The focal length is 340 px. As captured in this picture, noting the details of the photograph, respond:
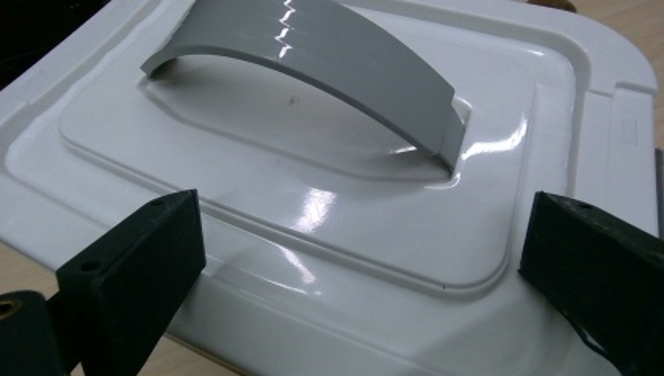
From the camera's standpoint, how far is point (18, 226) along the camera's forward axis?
11.5 cm

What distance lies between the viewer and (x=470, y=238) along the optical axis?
0.11 m

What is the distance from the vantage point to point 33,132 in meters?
0.16

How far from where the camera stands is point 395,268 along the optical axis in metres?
0.10

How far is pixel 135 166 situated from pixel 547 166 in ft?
0.54

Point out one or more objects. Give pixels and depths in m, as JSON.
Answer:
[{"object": "arched grey handle", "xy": [313, 60], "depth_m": 0.093}, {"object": "lid", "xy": [337, 195], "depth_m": 0.123}]

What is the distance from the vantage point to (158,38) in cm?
19.3

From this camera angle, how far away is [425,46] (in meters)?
0.19

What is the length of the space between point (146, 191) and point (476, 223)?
0.391 ft

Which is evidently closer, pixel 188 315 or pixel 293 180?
pixel 188 315

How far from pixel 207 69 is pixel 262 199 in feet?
0.29

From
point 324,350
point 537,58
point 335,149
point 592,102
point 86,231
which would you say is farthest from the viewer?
point 537,58

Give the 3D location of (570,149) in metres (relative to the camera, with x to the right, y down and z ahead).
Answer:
(0.101, -0.016, 0.142)

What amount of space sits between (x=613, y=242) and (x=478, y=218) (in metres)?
0.04

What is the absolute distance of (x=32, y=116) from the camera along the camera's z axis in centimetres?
16.2

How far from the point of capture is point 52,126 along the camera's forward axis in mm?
161

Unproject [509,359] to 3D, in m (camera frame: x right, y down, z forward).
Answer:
(0.045, 0.044, 0.086)

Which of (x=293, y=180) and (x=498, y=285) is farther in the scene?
(x=293, y=180)
